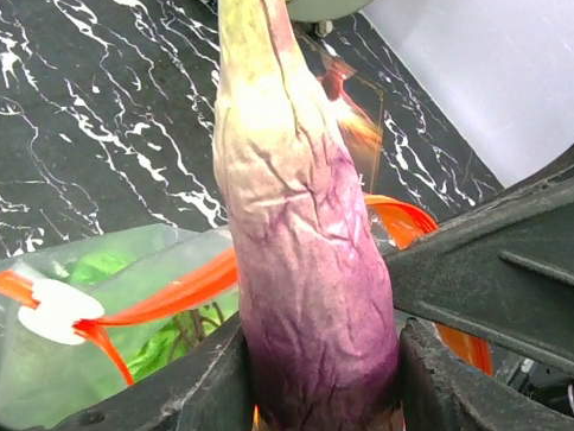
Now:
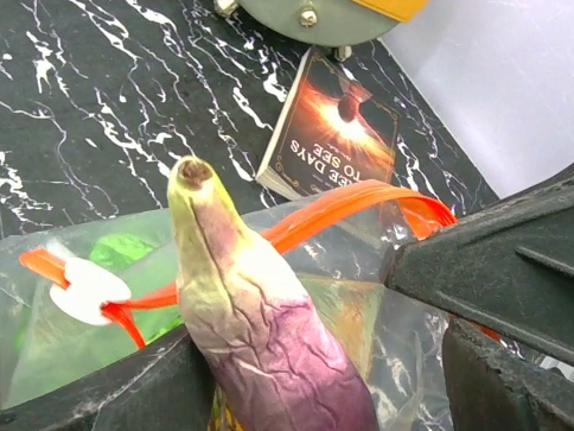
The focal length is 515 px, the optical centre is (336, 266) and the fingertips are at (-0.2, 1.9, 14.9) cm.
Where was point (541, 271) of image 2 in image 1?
[526, 275]
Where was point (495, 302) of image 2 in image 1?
[479, 308]
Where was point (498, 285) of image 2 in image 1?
[482, 291]
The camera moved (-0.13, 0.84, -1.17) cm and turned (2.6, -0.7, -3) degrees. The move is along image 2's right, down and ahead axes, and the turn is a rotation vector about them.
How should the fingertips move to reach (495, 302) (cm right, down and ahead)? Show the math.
Same point in image 1: (479, 308)
Lens distortion: small
Corrected for the turn = (479, 308) rotated by (-2.6, 0.7, 3) degrees = (484, 339)
Parallax in y = 339 - 302 = 37 px
Pixels from centre = 339 - 266 = 73 px
Depth = (focal length * move down - pixels from centre * move ahead) / parallax = (515 * 0.84 - 73 * (-1.17)) / 37 = (432.6 - (-85.41)) / 37 = 518.01 / 37 = 14.0 cm
Right of the camera = (x - centre x) * depth / focal length = (495 - 336) * 14.0 / 515 = 4.3 cm
Down from the camera = (y - centre y) * depth / focal length = (302 - 266) * 14.0 / 515 = 1.0 cm
Offset = (right, down, depth) - fingertips = (4.3, 1.0, 14.0) - (-0.2, 1.9, 14.9) = (4.5, -0.9, -0.9) cm
If I closed now, would that point be between the fingertips? maybe
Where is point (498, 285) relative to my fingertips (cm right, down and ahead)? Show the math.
Same point in image 1: (482, 291)
Lens distortion: small
Corrected for the turn = (482, 291) rotated by (-2.6, 0.7, 3) degrees = (487, 322)
Parallax in y = 322 - 285 = 37 px
Pixels from centre = 322 - 266 = 56 px
Depth = (focal length * move down - pixels from centre * move ahead) / parallax = (515 * 0.84 - 56 * (-1.17)) / 37 = (432.6 - (-65.52)) / 37 = 498.12 / 37 = 13.5 cm
Right of the camera = (x - centre x) * depth / focal length = (498 - 336) * 13.5 / 515 = 4.2 cm
Down from the camera = (y - centre y) * depth / focal length = (285 - 266) * 13.5 / 515 = 0.5 cm
Offset = (right, down, depth) - fingertips = (4.2, 0.5, 13.5) - (-0.2, 1.9, 14.9) = (4.4, -1.4, -1.4) cm
If I closed now, would that point be between the fingertips? no
